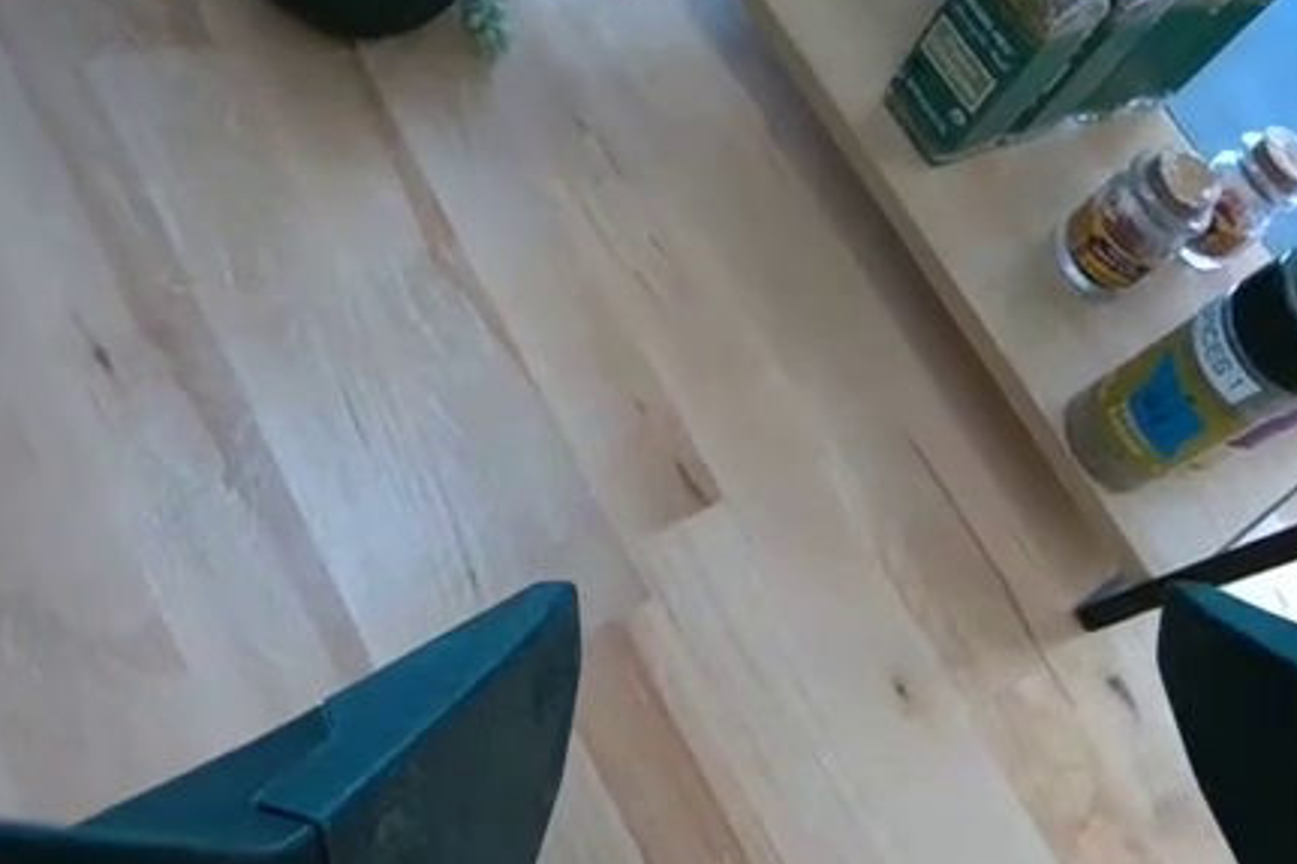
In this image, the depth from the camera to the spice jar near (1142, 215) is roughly 38 centimeters.
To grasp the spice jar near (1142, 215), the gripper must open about 4 centimeters.
